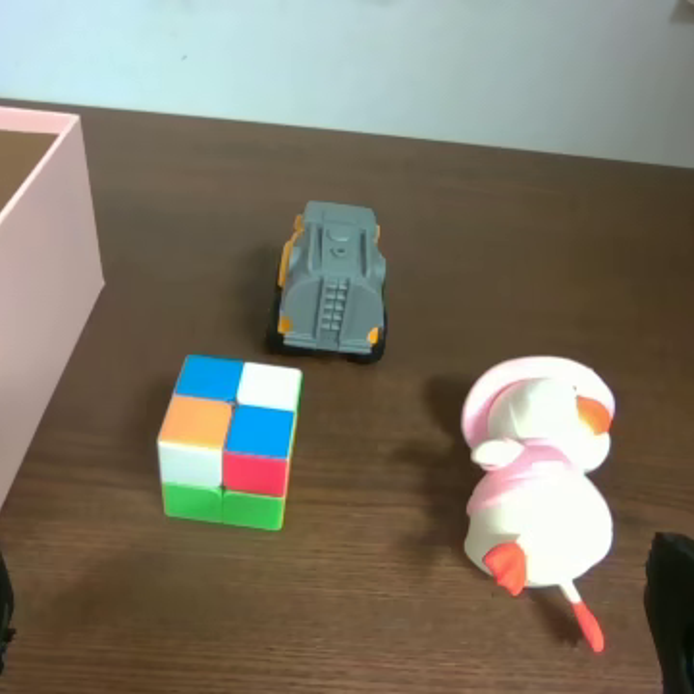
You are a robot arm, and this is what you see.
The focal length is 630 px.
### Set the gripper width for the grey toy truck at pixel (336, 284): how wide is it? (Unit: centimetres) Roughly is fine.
Maybe 5 centimetres.

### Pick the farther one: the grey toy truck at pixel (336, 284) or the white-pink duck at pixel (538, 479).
The grey toy truck, I'd say.

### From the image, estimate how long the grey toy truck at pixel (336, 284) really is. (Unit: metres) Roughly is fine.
Maybe 0.08 metres.

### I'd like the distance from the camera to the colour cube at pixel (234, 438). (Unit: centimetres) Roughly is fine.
The depth is 24 centimetres.

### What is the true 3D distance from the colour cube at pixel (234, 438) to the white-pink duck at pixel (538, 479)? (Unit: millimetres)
That's roughly 118 millimetres.

